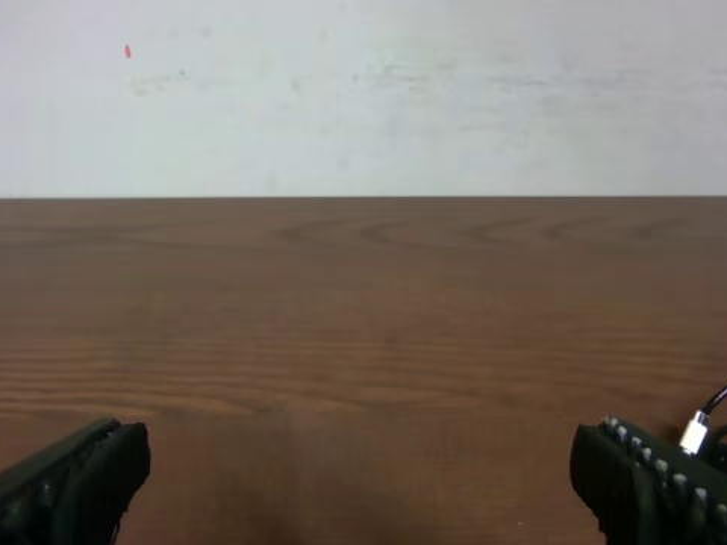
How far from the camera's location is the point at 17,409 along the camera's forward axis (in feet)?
1.024

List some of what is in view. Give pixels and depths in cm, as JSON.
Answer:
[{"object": "pale wall", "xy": [361, 91], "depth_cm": 55.9}]

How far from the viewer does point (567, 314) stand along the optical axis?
41.8 cm

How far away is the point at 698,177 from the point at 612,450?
0.709 meters

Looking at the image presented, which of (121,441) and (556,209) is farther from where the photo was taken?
(556,209)

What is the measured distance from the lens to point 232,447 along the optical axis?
0.293 m

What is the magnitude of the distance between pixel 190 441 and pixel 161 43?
42.7 centimetres

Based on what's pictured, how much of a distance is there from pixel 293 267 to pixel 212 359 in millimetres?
140

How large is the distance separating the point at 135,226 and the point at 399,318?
321 millimetres

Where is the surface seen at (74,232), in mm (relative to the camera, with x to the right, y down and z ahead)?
(-309, -43, 524)

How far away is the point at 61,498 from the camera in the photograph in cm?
6.9

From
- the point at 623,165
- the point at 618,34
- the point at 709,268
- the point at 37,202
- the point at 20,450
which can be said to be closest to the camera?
the point at 20,450

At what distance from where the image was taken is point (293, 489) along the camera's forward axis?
0.270 m

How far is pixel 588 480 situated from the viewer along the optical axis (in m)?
0.090

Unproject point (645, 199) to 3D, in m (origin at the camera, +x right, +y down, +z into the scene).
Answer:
(0.371, -0.096, 0.642)

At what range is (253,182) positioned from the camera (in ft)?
1.988

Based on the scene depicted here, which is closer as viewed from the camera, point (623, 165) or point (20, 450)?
point (20, 450)

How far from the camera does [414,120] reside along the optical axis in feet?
1.901
